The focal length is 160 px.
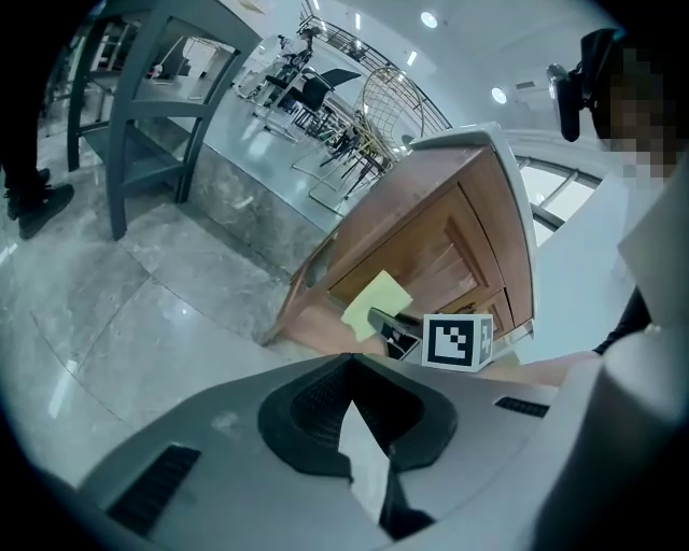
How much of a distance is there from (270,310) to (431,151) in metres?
0.71

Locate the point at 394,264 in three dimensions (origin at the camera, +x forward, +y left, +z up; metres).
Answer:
(0.265, -0.078, 0.018)

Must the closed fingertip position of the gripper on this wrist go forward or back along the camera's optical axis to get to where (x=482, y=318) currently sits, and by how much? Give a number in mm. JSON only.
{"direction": "forward", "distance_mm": 32}

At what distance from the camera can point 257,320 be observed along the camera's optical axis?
537mm

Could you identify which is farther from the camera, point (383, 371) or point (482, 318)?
point (482, 318)

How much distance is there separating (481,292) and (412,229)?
226mm

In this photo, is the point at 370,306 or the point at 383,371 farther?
the point at 370,306

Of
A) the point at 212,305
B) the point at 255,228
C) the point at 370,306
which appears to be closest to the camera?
the point at 370,306

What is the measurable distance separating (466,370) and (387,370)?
131 mm

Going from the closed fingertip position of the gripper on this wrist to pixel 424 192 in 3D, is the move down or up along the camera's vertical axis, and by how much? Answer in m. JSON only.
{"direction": "up", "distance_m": 0.169}

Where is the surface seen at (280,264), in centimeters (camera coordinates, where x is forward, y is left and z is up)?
(74.2, 32.2, 5.2)

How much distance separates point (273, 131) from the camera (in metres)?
1.12

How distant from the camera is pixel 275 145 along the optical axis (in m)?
0.92

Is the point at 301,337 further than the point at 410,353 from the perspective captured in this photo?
Yes

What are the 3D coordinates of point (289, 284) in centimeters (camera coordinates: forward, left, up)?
(73.0, 27.4, -4.5)

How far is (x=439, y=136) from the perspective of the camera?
0.23 meters

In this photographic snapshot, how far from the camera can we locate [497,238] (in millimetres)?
212

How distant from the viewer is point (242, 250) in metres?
0.66

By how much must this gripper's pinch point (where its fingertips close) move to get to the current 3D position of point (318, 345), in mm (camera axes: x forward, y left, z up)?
(401, 107, -184)

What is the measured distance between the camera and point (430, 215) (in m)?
0.21

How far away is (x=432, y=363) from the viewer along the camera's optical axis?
161 mm

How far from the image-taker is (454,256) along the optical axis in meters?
0.25

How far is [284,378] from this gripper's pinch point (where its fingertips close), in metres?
0.06

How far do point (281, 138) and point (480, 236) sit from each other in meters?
1.73

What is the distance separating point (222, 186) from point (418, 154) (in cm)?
72.0

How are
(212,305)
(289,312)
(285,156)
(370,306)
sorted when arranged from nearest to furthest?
1. (370,306)
2. (289,312)
3. (212,305)
4. (285,156)

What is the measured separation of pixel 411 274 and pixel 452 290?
0.342ft
